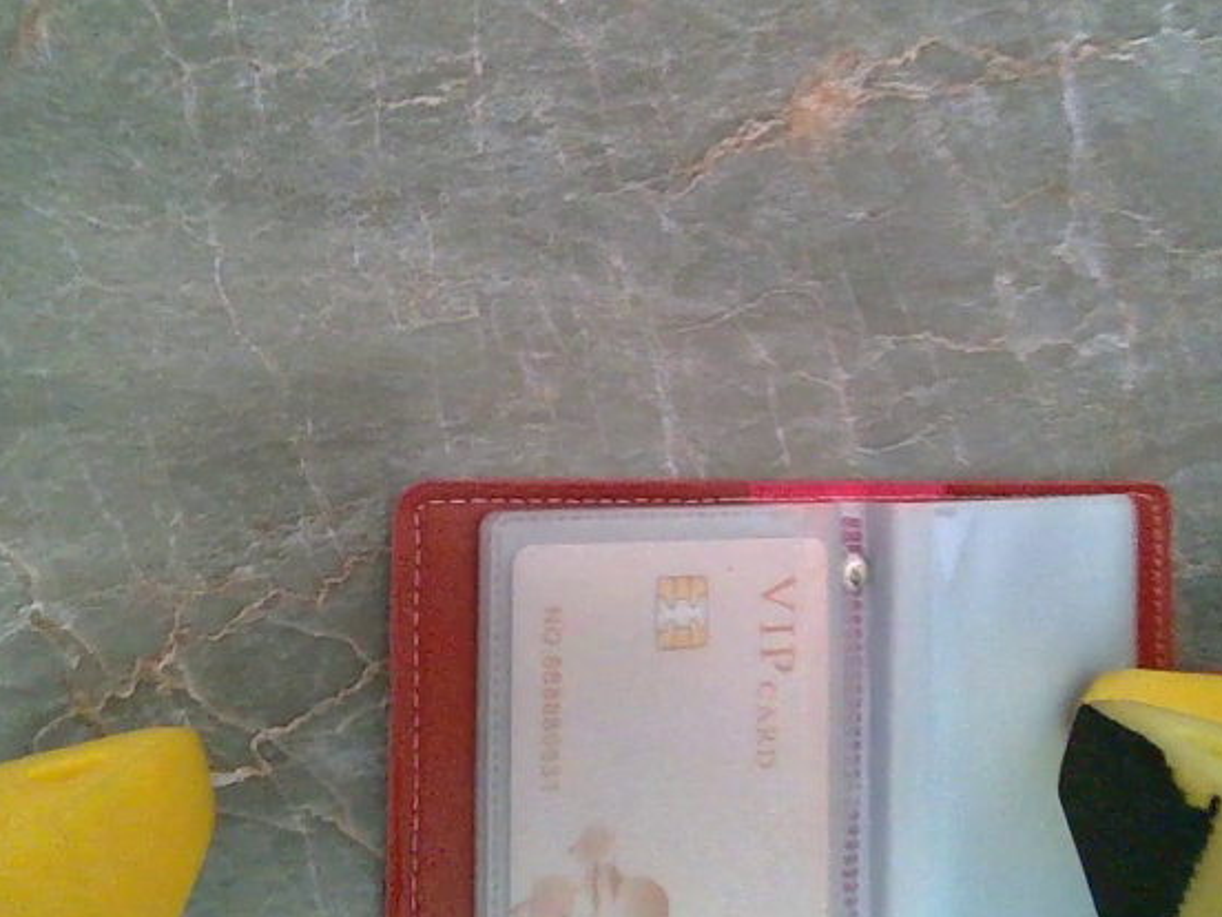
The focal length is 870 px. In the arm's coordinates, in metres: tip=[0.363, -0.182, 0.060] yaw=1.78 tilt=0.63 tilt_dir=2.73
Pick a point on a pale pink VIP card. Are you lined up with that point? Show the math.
Pale pink VIP card: at (669, 661)
Spot straight below the gripper: (527, 667)
Gap right in the picture: about 0.023 m
Gap up in the picture: about -0.001 m
Picture right, in the arm's axes = (cos(yaw), sin(yaw)) = (cos(1.78), sin(1.78)) = (-0.208, 0.978)
Picture up, in the arm's axes = (-sin(yaw), cos(yaw)) = (-0.978, -0.208)
Move = gap right * picture right + gap up * picture up = 0.023 * (-0.208, 0.978) + (-0.001) * (-0.978, -0.208) = (-0.004, 0.023) m
New position = tip + move = (0.363, -0.182) + (-0.004, 0.023) = (0.359, -0.159) m
Distance to move = sqrt((-0.004)^2 + 0.023^2) = 0.023 m
Lined up (within 0.02 m)? 0.023 >= 0.02, so no
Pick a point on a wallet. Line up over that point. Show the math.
Wallet: at (709, 716)
Spot straight below the gripper: (527, 667)
Gap right in the picture: about 0.030 m
Gap up in the picture: about -0.011 m
Picture right, in the arm's axes = (cos(yaw), sin(yaw)) = (cos(1.78), sin(1.78)) = (-0.208, 0.978)
Picture up, in the arm's axes = (-sin(yaw), cos(yaw)) = (-0.978, -0.208)
Move = gap right * picture right + gap up * picture up = 0.030 * (-0.208, 0.978) + (-0.011) * (-0.978, -0.208) = (0.005, 0.032) m
New position = tip + move = (0.363, -0.182) + (0.005, 0.032) = (0.368, -0.150) m
Distance to move = sqrt(0.005^2 + 0.032^2) = 0.032 m
Lined up before moving (within 0.02 m)? 0.032 >= 0.02, so no
